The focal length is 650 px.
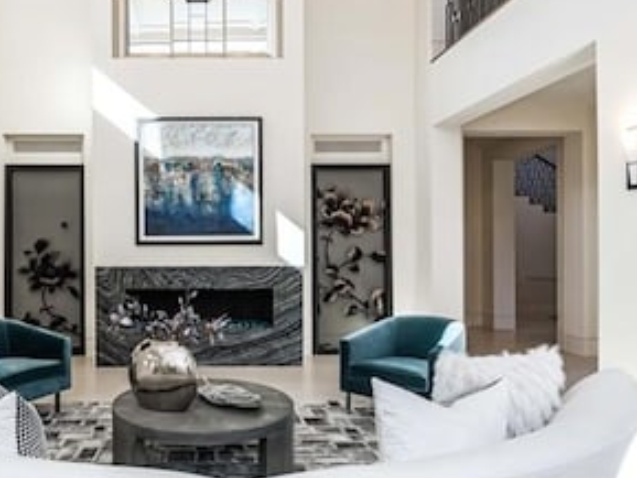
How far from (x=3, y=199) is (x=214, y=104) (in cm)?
274

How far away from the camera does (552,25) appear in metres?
5.13

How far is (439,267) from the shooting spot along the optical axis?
23.8 feet

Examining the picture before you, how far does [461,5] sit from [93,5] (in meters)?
3.82

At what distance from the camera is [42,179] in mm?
7267

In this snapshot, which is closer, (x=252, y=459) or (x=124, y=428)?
(x=124, y=428)

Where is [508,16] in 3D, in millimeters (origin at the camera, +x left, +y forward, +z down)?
(-1480, 5734, -1810)

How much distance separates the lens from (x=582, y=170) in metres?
8.65

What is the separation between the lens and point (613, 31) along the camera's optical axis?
177 inches

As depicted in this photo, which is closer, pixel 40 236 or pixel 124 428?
pixel 124 428

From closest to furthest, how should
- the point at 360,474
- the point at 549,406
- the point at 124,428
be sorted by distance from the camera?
the point at 360,474 < the point at 549,406 < the point at 124,428

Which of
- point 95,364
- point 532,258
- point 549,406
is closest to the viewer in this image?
point 549,406

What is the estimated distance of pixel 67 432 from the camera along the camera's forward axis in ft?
13.7

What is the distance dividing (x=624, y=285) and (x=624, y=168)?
72 centimetres

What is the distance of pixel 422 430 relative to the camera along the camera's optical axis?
7.15 ft

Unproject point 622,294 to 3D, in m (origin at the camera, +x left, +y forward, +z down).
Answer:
(-1.82, 4.47, 0.34)

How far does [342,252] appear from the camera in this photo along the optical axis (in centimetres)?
779

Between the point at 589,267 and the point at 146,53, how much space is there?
230 inches

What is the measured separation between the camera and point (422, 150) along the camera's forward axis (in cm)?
754

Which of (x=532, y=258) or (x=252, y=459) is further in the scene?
(x=532, y=258)

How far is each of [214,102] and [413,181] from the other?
245 cm

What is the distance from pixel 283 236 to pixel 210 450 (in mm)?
3366

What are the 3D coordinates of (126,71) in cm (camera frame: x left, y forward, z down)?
(205, 671, -178)
